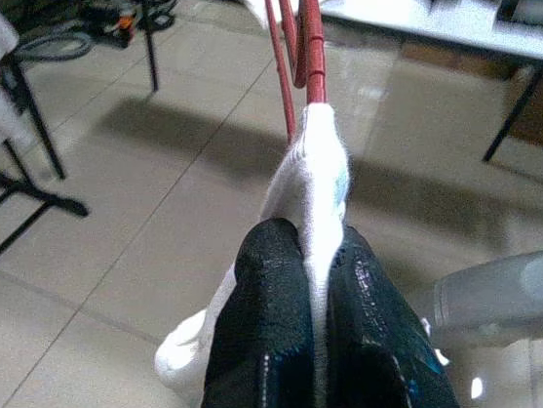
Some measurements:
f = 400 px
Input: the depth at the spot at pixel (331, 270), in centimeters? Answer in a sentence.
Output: Looking through the camera, the spot at pixel (331, 270) is about 7.3 centimeters away.
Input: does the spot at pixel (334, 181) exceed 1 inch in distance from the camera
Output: Yes.
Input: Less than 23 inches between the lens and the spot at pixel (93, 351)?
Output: No.
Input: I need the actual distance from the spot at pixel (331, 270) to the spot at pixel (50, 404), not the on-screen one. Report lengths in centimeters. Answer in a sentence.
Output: Taking depth into account, the spot at pixel (331, 270) and the spot at pixel (50, 404) are 100.4 centimeters apart.
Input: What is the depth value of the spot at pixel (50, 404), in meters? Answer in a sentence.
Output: The spot at pixel (50, 404) is at a depth of 0.844 meters.
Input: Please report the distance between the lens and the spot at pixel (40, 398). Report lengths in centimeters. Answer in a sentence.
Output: The z-distance from the camera to the spot at pixel (40, 398) is 85.0 centimeters.
